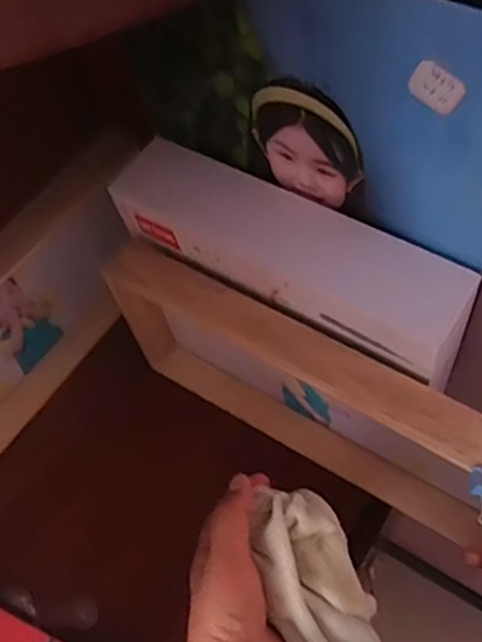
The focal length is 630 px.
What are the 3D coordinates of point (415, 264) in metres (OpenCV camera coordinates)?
(0.121, -0.040, 0.429)

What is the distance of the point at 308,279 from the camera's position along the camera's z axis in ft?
1.488

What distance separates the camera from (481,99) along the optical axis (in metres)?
0.320

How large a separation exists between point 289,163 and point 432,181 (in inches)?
4.53

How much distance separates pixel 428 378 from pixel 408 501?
0.171 metres

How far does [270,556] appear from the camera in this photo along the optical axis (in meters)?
0.381

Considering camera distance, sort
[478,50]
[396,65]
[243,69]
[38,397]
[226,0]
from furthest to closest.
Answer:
[38,397] > [243,69] > [226,0] > [396,65] > [478,50]

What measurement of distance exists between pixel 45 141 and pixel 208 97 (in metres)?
0.224

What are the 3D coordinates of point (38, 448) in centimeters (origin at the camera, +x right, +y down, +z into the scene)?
(-20.0, 12.7, 64.1)

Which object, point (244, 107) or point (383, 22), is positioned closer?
point (383, 22)

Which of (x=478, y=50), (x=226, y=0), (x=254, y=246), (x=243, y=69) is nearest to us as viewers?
(x=478, y=50)

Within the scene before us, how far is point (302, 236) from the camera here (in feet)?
1.478

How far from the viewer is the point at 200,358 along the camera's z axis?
0.647m

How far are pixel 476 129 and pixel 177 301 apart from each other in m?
0.253

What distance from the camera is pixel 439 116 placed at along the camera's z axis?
0.343m

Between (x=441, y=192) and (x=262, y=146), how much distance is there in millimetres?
141

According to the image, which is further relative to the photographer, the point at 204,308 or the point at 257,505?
the point at 204,308

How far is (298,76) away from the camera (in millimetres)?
382

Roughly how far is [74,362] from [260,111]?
1.219 ft

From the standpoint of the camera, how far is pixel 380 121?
0.372m

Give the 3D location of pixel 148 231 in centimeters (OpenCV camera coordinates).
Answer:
(-7.6, -7.4, 53.0)

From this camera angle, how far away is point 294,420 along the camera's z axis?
60.5 cm

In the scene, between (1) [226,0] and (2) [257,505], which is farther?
(2) [257,505]
